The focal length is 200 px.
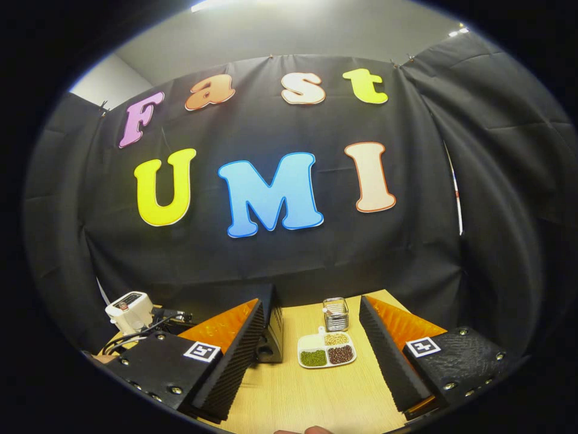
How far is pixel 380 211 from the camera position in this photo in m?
0.66

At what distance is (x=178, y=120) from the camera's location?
0.61m

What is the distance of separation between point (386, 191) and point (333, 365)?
0.67 metres

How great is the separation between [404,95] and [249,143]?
2.423ft

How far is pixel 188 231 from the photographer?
659 mm

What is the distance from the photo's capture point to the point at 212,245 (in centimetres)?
66.9

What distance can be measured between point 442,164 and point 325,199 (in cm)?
52.2

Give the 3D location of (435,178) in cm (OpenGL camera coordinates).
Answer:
(57.0, 18.1, -58.4)

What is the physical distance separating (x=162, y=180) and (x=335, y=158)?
26.64 inches

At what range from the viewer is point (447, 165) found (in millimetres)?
553

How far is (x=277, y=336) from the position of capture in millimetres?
410

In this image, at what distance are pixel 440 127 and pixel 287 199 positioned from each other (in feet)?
2.40

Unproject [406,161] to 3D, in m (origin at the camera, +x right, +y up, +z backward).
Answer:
(0.458, 0.253, -0.628)

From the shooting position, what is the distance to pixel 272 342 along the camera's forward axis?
363mm

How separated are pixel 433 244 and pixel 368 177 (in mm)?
411

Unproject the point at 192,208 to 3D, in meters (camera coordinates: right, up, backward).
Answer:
(-0.362, 0.038, -0.654)

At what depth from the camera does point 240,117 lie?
63.1 centimetres

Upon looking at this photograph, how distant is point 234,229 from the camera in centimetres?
66.3
